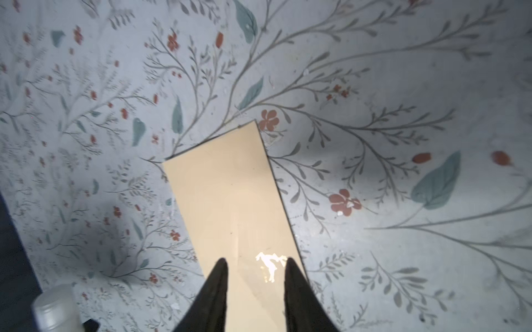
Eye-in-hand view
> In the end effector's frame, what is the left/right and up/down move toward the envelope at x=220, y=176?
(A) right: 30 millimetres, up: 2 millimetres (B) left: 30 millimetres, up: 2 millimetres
B
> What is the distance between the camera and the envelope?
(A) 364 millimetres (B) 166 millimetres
B
